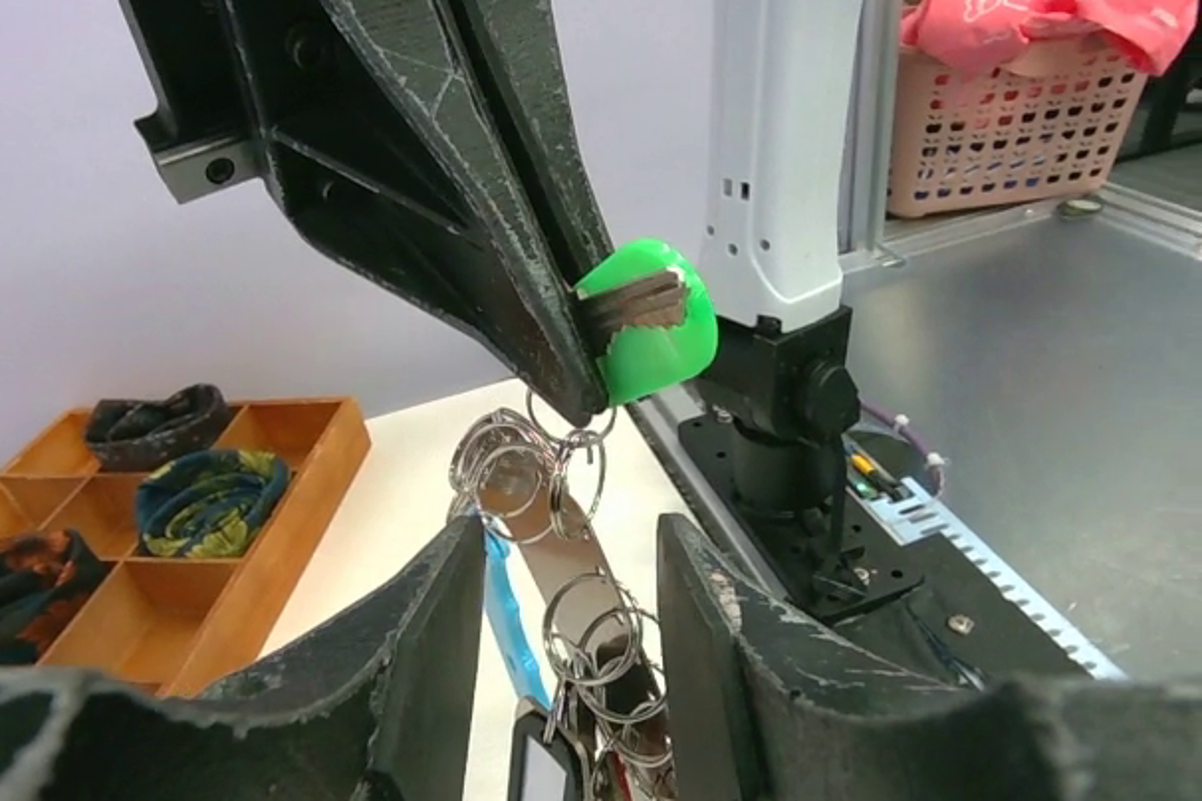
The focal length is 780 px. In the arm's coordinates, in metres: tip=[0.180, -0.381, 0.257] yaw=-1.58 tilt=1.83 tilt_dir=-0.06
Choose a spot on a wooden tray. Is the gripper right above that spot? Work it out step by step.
Wooden tray: pixel (167, 625)
Spot straight below the gripper: (570, 538)
Error right in the picture ≈ -0.302 m
Error up in the picture ≈ 0.212 m, after correcting for the viewing angle (in raw pixels, the point is below the landing spot)
Picture right, in the arm's axes = (cos(yaw), sin(yaw)) = (cos(-1.58), sin(-1.58)) = (-0.009, -1.000)
Picture up, in the arm's axes = (-sin(yaw), cos(yaw)) = (1.000, -0.009)
Move = error right * picture right + error up * picture up = -0.302 * (-0.009, -1.000) + 0.212 * (1.000, -0.009) = (0.215, 0.300) m
New position = tip + move = (0.180, -0.381) + (0.215, 0.300) = (0.395, -0.081) m
Length of the move = sqrt(0.215^2 + 0.300^2) = 0.369 m
Lined up (within 0.02 m)? 0.369 >= 0.02, so no
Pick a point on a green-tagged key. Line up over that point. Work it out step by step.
Green-tagged key: pixel (649, 312)
Spot straight below the gripper: (570, 538)
Error right in the picture ≈ 0.022 m
Error up in the picture ≈ -0.010 m, after correcting for the viewing angle (in raw pixels, the point is above the landing spot)
Picture right, in the arm's axes = (cos(yaw), sin(yaw)) = (cos(-1.58), sin(-1.58)) = (-0.009, -1.000)
Picture up, in the arm's axes = (-sin(yaw), cos(yaw)) = (1.000, -0.009)
Move = error right * picture right + error up * picture up = 0.022 * (-0.009, -1.000) + (-0.010) * (1.000, -0.009) = (-0.010, -0.022) m
New position = tip + move = (0.180, -0.381) + (-0.010, -0.022) = (0.170, -0.403) m
Length of the move = sqrt((-0.010)^2 + (-0.022)^2) = 0.024 m
Already lined up (within 0.02 m)? 0.024 >= 0.02, so no
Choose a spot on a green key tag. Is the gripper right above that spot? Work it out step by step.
Green key tag: pixel (649, 357)
Spot straight below the gripper: (570, 538)
Error right in the picture ≈ 0.021 m
Error up in the picture ≈ -0.009 m, after correcting for the viewing angle (in raw pixels, the point is above the landing spot)
Picture right, in the arm's axes = (cos(yaw), sin(yaw)) = (cos(-1.58), sin(-1.58)) = (-0.009, -1.000)
Picture up, in the arm's axes = (-sin(yaw), cos(yaw)) = (1.000, -0.009)
Move = error right * picture right + error up * picture up = 0.021 * (-0.009, -1.000) + (-0.009) * (1.000, -0.009) = (-0.009, -0.021) m
New position = tip + move = (0.180, -0.381) + (-0.009, -0.021) = (0.171, -0.402) m
Length of the move = sqrt((-0.009)^2 + (-0.021)^2) = 0.023 m
Lined up (within 0.02 m)? 0.023 >= 0.02, so no
